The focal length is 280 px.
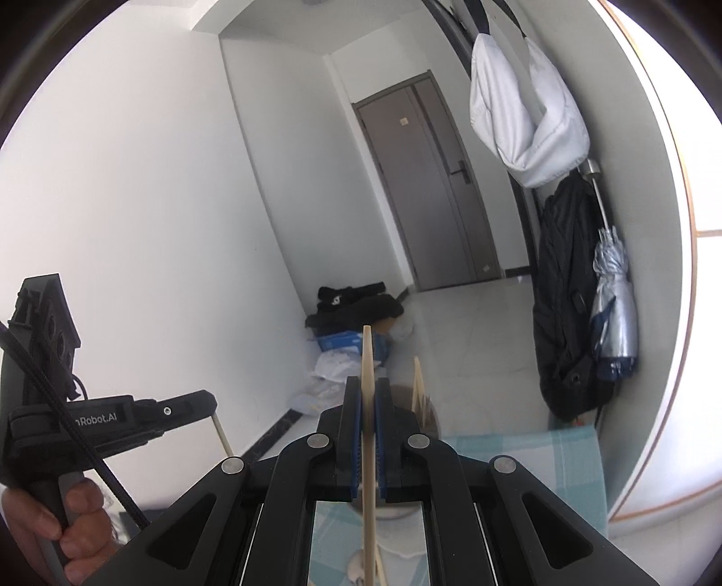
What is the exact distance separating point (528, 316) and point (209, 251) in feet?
5.605

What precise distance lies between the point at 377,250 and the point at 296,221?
0.909 metres

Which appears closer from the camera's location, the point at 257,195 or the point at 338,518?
the point at 338,518

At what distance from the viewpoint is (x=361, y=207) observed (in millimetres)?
2148

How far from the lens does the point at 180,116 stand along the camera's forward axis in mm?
832

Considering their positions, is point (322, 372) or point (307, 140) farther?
point (307, 140)

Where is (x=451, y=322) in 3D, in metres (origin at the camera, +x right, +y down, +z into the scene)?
(0.544, 0.059, 1.787)

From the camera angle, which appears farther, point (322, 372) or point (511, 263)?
point (511, 263)

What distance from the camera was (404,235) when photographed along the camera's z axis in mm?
2514

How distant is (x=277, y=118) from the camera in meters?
1.411

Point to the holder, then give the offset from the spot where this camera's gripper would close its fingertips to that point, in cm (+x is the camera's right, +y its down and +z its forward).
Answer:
(428, 415), offset (5.4, 5.6, 11.0)

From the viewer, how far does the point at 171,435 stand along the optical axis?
76.1 cm

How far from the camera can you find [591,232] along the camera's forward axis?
312mm

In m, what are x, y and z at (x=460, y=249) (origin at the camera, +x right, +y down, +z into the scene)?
(0.814, -0.569, 2.331)

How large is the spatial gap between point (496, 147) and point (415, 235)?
217.4 centimetres

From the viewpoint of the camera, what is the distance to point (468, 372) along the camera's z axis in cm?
121.2

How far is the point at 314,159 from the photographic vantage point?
5.569 ft

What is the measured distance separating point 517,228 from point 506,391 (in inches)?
63.16
